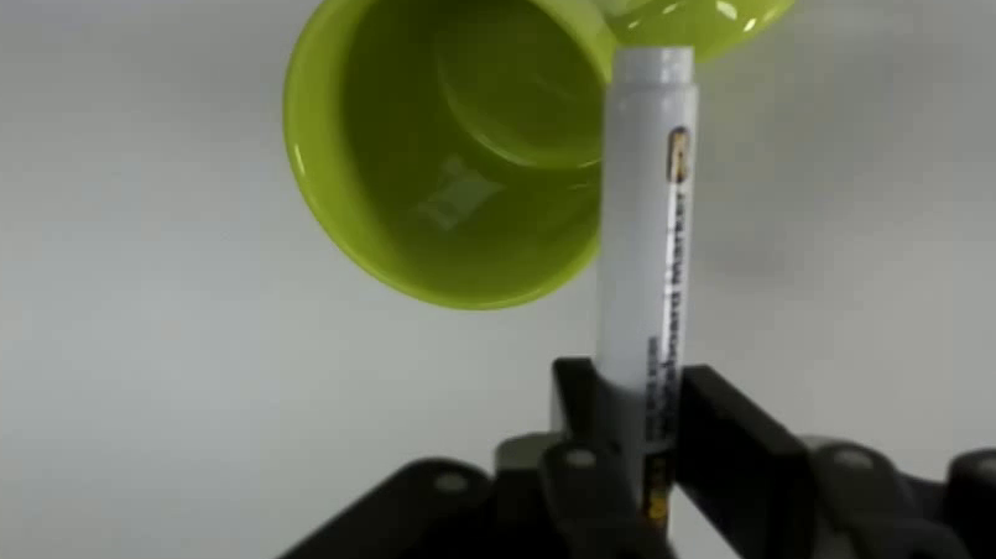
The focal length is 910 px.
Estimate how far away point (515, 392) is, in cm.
36.1
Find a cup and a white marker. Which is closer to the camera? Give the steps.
Cup: pixel (447, 77), depth ~ 29.3 cm
White marker: pixel (651, 104), depth ~ 14.6 cm
Depths: 14.6 < 29.3
Answer: white marker
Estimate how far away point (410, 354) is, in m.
0.37
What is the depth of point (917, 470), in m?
0.32
